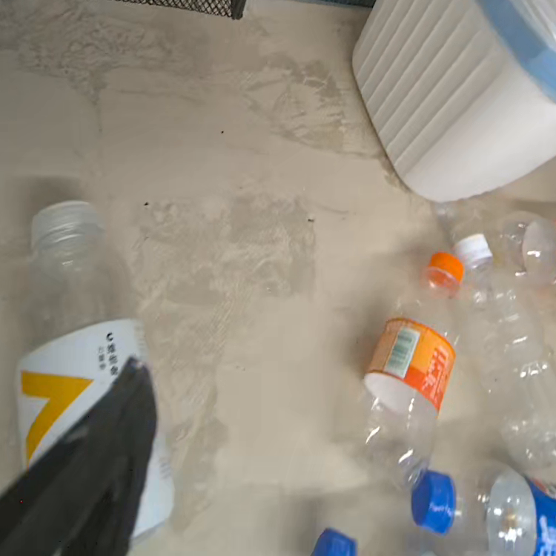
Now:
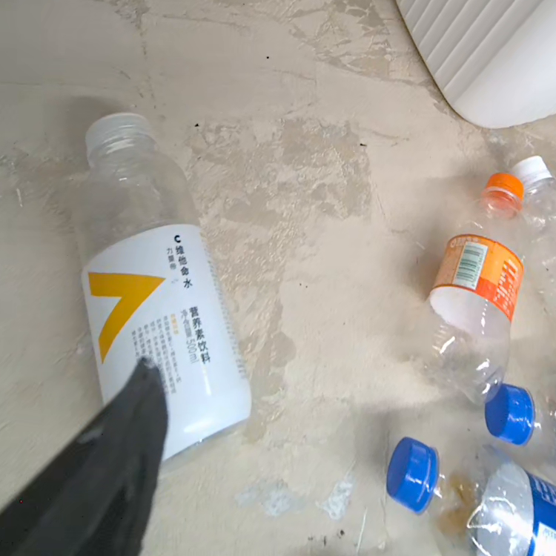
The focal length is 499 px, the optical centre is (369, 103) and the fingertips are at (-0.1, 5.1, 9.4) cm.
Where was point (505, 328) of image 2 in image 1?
[432, 416]
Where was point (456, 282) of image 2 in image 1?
[387, 369]
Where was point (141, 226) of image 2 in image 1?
[76, 323]
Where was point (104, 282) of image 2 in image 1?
[35, 382]
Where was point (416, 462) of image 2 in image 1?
[335, 554]
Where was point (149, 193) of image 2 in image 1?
[87, 287]
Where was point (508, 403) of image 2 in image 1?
[431, 491]
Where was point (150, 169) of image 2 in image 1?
[91, 263]
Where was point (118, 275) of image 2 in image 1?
[49, 376]
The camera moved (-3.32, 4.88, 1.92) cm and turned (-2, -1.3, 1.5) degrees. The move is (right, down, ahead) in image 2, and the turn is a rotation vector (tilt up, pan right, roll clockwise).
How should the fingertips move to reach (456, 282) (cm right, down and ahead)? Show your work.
In image 1: (387, 369)
Lens distortion: small, but non-square pixels can throw off triangulation
Estimated depth ≈ 33.3 cm
Right of the camera ≈ 5.8 cm
Down from the camera ≈ 11.2 cm
Offset = (right, down, depth) - fingertips = (5.8, 11.2, 33.3) - (-0.1, 5.1, 9.4) = (5.9, 6.1, 23.9) cm
Is that point where the fingertips would close? no
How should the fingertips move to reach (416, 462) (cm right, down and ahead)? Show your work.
In image 1: (335, 554)
Lens distortion: small, but non-square pixels can throw off triangulation
Estimated depth ≈ 27.7 cm
Right of the camera ≈ 2.7 cm
Down from the camera ≈ 18.8 cm
Offset = (right, down, depth) - fingertips = (2.7, 18.8, 27.7) - (-0.1, 5.1, 9.4) = (2.8, 13.7, 18.3) cm
Is that point where the fingertips would close? no
